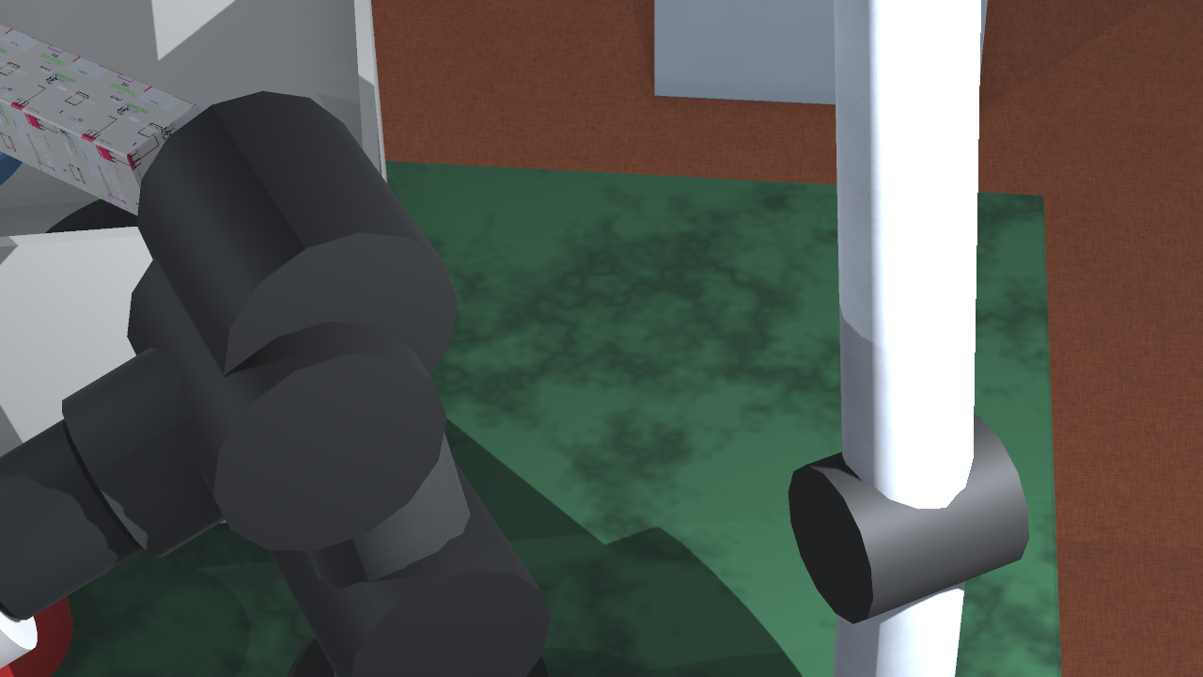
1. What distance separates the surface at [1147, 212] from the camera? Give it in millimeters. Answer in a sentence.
Seen from the camera, the surface at [1147, 212] lies at a depth of 2671 millimetres.
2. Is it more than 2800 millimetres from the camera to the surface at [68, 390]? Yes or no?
No
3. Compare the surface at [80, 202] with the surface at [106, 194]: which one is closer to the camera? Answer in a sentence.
Of the two, the surface at [80, 202] and the surface at [106, 194], the one nearest the camera is the surface at [106, 194].
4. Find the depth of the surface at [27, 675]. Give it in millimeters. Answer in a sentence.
The image puts the surface at [27, 675] at a depth of 1087 millimetres.
